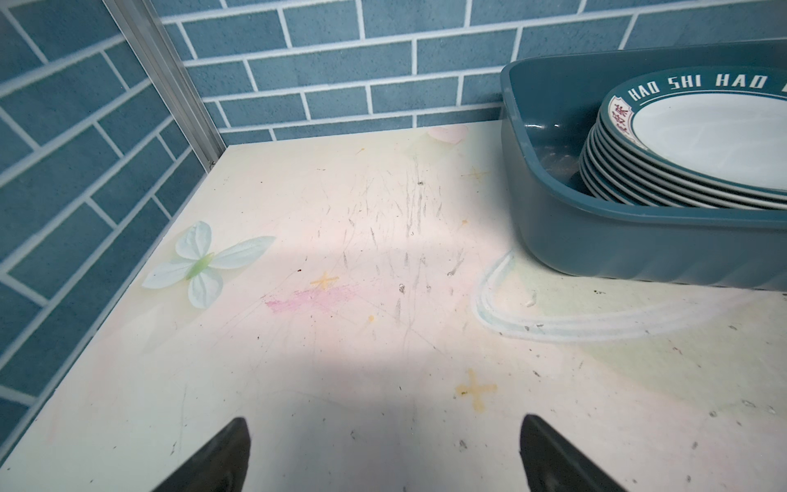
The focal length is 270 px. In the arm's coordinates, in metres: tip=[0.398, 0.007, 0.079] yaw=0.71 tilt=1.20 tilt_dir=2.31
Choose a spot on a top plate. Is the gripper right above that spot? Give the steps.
Top plate: pixel (703, 118)
Spot straight below the gripper: (391, 467)
Error right in the picture ≈ 0.259 m
Error up in the picture ≈ 0.201 m
Picture right, in the arm's axes = (cos(yaw), sin(yaw)) = (cos(0.71), sin(0.71)) = (0.758, 0.652)
Picture up, in the arm's axes = (-sin(yaw), cos(yaw)) = (-0.652, 0.758)
Move = error right × picture right + error up × picture up = 0.259 × (0.758, 0.652) + 0.201 × (-0.652, 0.758) = (0.065, 0.321) m
New position = tip + move = (0.398, 0.007) + (0.065, 0.321) = (0.463, 0.328) m
Length of the move = √(0.065² + 0.321²) = 0.328 m
Lined up (within 0.02 m)? 0.328 ≥ 0.02, so no
